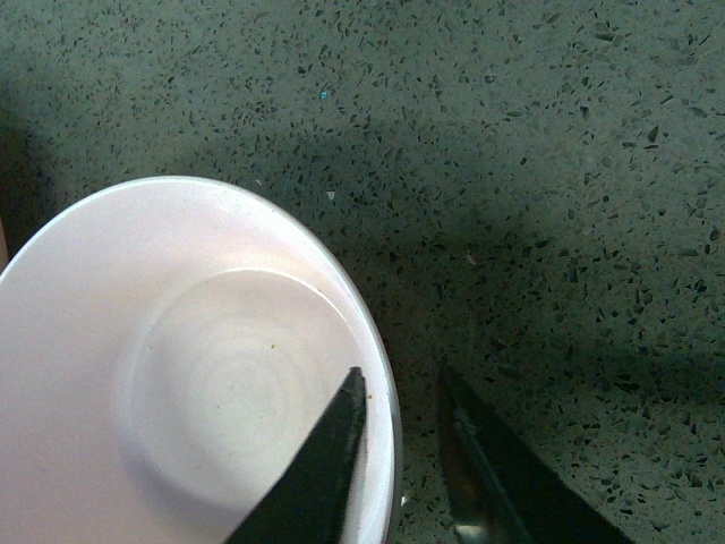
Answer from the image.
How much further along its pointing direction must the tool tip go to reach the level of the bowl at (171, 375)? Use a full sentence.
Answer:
In the gripper's forward direction, the gap from the tips to the bowl at (171, 375) measures 3.3 centimeters.
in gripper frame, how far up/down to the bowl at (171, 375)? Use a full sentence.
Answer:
In the tool frame, the vertical correction needed to align with the bowl at (171, 375) is 3.0 centimeters down.
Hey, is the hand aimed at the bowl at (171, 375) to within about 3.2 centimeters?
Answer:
No.
